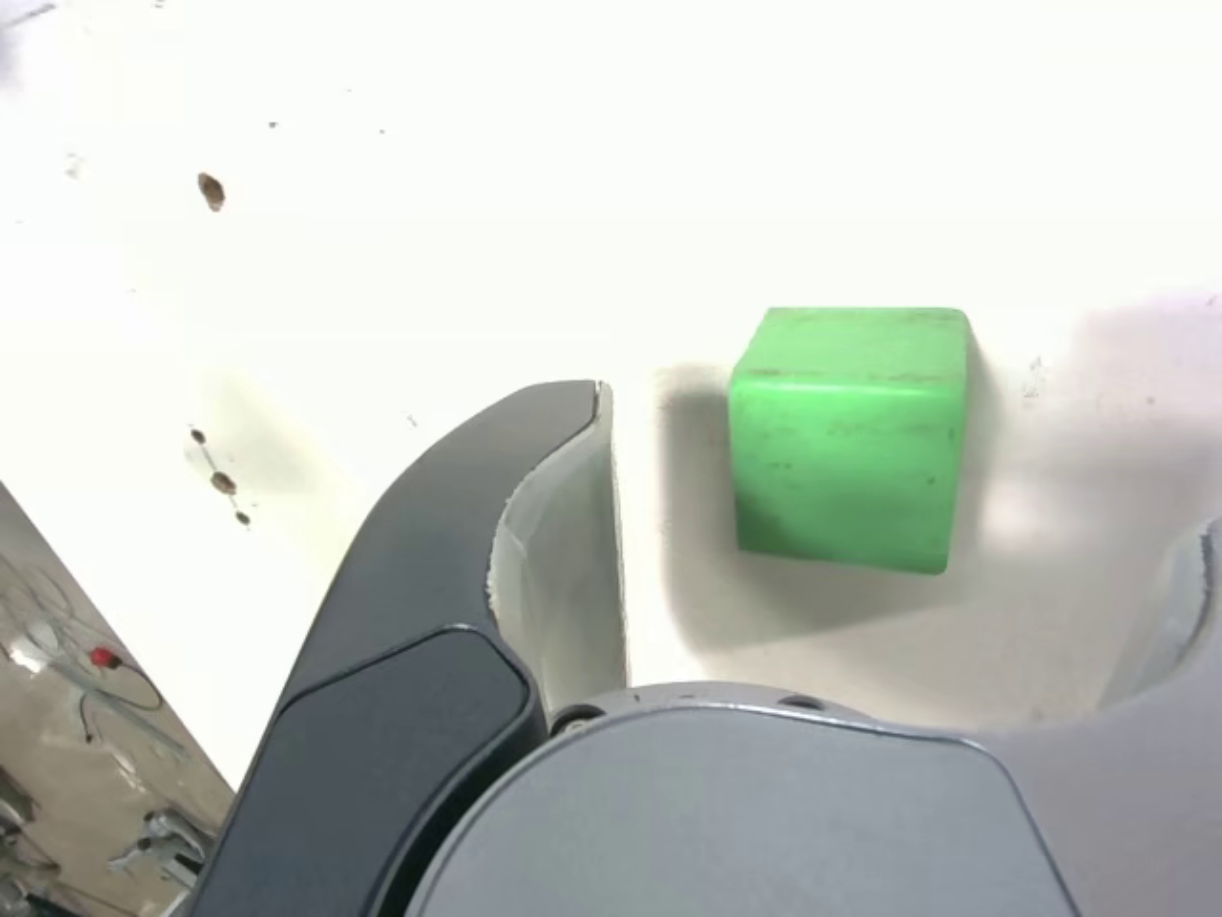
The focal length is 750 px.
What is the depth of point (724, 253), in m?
0.16
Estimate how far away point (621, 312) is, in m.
0.18
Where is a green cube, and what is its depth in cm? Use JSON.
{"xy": [850, 438], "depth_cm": 12.8}
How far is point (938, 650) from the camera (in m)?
0.20
